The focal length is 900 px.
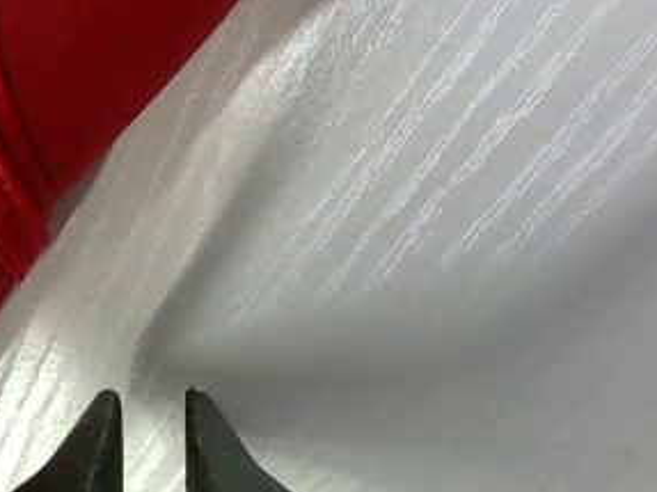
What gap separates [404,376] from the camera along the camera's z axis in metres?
0.137

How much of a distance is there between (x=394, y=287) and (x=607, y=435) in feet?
0.114

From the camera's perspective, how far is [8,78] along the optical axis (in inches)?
4.70

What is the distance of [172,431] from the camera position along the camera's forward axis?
155mm

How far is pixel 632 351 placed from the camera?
124 millimetres

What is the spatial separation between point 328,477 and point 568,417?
0.039m

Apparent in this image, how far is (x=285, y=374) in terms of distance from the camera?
143 millimetres

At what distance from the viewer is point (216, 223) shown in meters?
0.138

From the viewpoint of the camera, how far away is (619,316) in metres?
0.124

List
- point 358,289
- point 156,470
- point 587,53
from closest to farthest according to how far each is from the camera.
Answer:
point 587,53 < point 358,289 < point 156,470

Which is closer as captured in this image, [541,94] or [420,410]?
[541,94]

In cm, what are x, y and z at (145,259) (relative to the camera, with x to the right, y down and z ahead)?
(-3.0, 0.2, 14.5)

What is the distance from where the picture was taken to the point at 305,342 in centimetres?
14.0

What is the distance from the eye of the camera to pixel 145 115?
136 millimetres

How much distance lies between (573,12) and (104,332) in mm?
89

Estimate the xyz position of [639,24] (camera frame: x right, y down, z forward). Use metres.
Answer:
(0.035, -0.025, 0.111)

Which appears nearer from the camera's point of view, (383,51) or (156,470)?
(383,51)

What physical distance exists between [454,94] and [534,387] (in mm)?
42

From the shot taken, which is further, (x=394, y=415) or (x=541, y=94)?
(x=394, y=415)

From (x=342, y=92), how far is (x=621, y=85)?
3.4 cm

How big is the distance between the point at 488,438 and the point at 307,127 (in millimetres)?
52

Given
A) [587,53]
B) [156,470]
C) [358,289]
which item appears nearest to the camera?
[587,53]

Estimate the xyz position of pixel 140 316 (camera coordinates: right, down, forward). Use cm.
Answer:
(-3.2, 1.2, 14.9)
